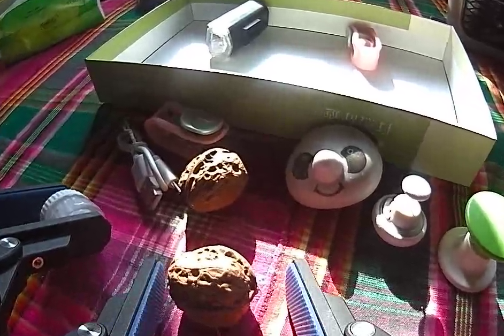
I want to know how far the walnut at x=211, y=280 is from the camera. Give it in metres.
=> 0.10 m.
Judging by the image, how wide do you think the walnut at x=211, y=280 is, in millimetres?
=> 29 mm.
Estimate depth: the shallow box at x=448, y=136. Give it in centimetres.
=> 13 cm.
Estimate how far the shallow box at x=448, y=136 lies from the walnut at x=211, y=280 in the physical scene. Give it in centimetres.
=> 12 cm.
